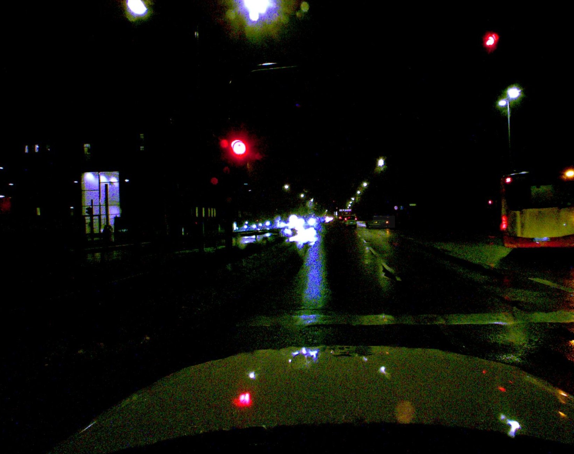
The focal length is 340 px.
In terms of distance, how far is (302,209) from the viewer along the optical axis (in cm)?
4240

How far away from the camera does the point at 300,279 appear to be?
28.9ft

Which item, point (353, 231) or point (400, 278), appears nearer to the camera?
point (400, 278)

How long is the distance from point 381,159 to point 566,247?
43314 mm

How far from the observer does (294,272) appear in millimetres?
10062

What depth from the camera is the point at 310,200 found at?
42299 mm

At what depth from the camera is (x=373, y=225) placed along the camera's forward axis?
146 feet

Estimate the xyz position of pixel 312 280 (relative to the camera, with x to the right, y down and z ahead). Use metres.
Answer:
(0.69, 1.32, 8.52)

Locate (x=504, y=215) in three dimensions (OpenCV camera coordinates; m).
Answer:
(7.80, -0.38, 11.13)

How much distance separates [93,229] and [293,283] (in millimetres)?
27355

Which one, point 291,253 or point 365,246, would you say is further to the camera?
point 365,246

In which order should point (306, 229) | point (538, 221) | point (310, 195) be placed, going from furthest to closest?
point (306, 229), point (310, 195), point (538, 221)

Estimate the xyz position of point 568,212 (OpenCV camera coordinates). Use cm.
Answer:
(927, -47, 987)

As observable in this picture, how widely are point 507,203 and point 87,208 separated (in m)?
30.0

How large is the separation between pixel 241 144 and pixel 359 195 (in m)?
68.4

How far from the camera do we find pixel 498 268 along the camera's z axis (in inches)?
346

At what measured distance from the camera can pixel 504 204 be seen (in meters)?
11.1

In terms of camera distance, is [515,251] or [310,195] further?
[310,195]

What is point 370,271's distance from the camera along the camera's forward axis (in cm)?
956

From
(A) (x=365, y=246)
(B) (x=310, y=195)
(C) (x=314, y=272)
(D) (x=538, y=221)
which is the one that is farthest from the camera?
(B) (x=310, y=195)

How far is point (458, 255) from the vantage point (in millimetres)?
12050

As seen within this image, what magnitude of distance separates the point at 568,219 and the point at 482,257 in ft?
9.75

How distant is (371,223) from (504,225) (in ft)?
112
